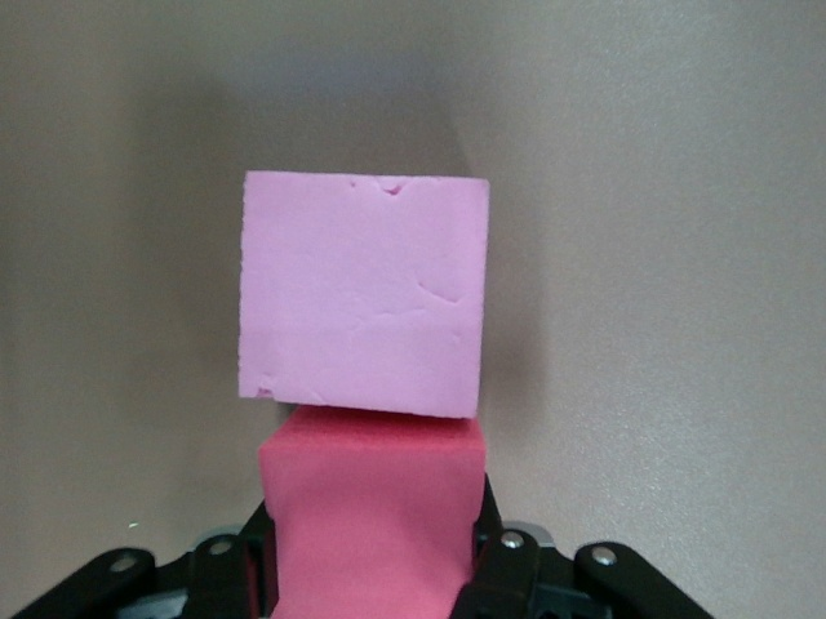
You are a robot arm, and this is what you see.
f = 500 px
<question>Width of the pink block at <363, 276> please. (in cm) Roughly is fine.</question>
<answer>6 centimetres</answer>
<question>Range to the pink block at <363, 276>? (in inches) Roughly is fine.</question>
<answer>5 inches</answer>
